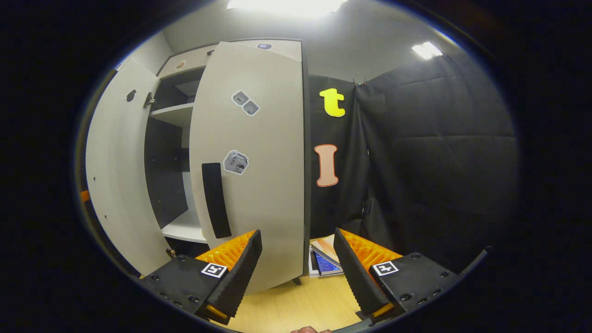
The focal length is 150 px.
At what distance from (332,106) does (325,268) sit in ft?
3.577

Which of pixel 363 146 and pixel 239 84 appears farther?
pixel 363 146

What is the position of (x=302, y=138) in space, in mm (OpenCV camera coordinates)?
(14, -85, 339)

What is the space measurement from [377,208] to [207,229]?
98.6cm

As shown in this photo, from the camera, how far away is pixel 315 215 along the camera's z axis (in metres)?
0.896

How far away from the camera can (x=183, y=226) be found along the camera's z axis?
0.373 metres

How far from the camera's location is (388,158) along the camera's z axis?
30.64 inches

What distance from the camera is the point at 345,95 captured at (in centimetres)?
97.0

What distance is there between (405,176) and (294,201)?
0.686 metres

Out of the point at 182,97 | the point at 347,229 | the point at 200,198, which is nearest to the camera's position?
the point at 200,198

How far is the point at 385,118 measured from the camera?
0.752 metres

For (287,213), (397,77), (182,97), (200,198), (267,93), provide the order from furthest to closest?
(397,77), (182,97), (287,213), (267,93), (200,198)

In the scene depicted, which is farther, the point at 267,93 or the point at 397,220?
the point at 397,220

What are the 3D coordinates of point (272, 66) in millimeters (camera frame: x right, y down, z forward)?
(-60, -290, 275)

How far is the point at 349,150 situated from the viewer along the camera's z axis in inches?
38.11

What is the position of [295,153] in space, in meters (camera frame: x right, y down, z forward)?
(-0.002, -0.043, 0.333)

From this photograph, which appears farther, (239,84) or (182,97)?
(182,97)

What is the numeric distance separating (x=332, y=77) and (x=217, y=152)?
1.169 metres

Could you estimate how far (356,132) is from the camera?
979 millimetres

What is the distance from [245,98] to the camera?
10.10 inches

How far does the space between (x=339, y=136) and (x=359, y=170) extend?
0.300 m

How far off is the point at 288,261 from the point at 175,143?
0.659m

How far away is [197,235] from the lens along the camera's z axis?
0.339 m
